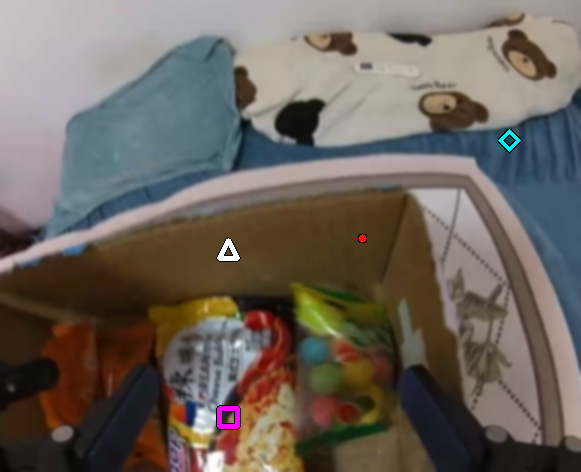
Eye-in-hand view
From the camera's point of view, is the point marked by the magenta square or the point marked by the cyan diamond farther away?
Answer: point marked by the cyan diamond
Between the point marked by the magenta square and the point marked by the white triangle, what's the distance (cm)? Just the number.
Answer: 10.1
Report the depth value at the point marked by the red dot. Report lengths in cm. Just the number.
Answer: 16.7
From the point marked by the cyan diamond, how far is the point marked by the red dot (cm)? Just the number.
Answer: 76.4
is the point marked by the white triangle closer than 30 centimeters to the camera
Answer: Yep.
